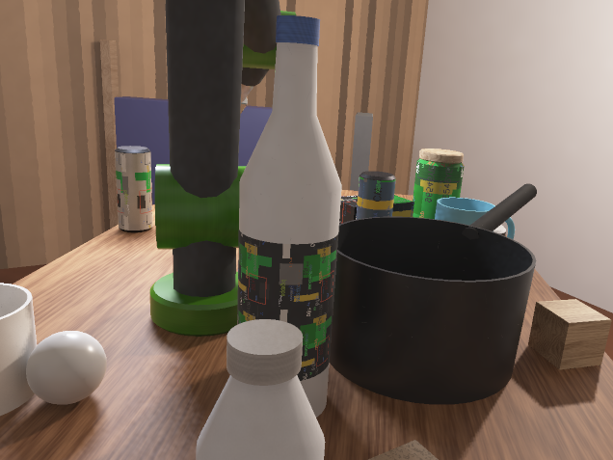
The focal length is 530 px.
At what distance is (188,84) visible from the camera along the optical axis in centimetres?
46.8

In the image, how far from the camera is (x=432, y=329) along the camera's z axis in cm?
42.6

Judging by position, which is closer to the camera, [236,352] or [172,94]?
[236,352]

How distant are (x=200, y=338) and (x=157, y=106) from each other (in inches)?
63.77

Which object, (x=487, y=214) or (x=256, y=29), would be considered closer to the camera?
(x=487, y=214)

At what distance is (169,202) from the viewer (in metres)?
0.515

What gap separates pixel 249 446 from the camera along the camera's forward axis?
202 mm

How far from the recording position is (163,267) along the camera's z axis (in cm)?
73.1

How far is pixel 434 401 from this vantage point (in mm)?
445

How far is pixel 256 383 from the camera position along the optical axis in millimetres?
201

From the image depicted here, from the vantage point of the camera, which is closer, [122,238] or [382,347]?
[382,347]

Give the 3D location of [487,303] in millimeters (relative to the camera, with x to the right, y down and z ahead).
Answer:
(148, 60, 422)

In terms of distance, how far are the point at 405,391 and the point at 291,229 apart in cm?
18.7

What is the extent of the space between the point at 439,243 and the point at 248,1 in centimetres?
36.2

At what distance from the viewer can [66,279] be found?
2.222 ft

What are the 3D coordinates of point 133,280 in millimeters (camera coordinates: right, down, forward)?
(-218, 64, 684)

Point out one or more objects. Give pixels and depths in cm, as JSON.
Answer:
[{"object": "ball", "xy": [66, 367], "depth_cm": 40.7}, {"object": "bottle", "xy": [292, 211], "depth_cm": 36.3}, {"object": "can", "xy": [134, 188], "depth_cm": 85.0}, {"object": "cube", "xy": [569, 334], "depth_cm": 49.8}]

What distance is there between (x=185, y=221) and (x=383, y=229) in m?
0.219
